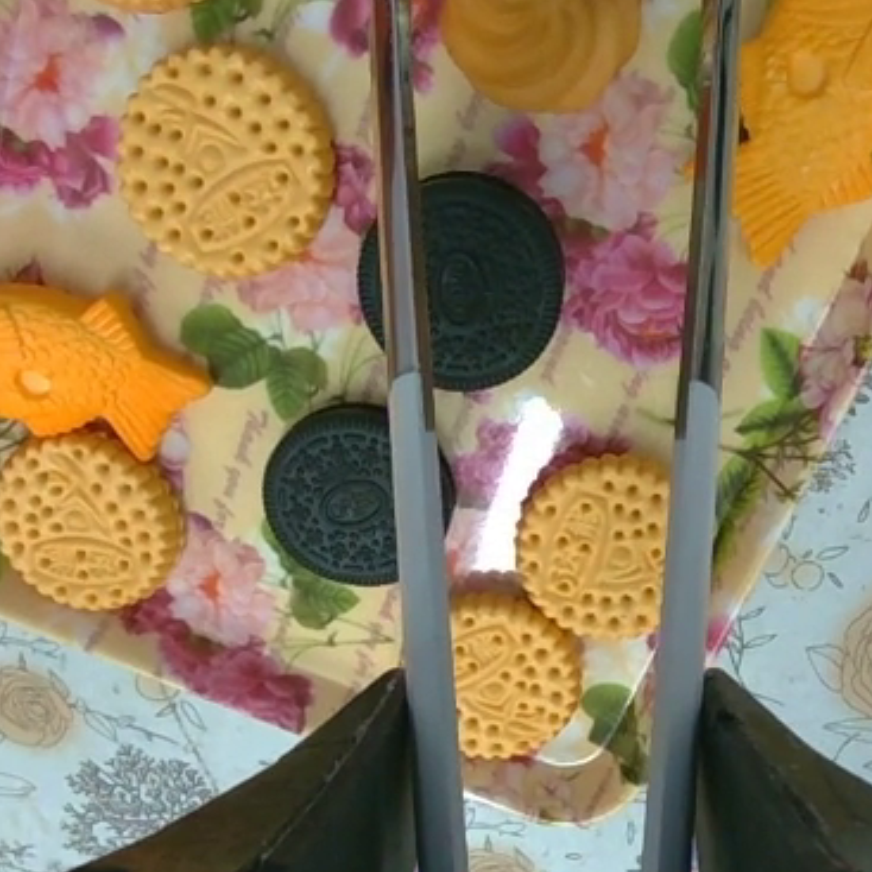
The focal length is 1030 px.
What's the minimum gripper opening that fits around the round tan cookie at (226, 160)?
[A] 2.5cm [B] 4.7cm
[B] 4.7cm
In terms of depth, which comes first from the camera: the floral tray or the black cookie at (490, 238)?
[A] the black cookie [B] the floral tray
[A] the black cookie
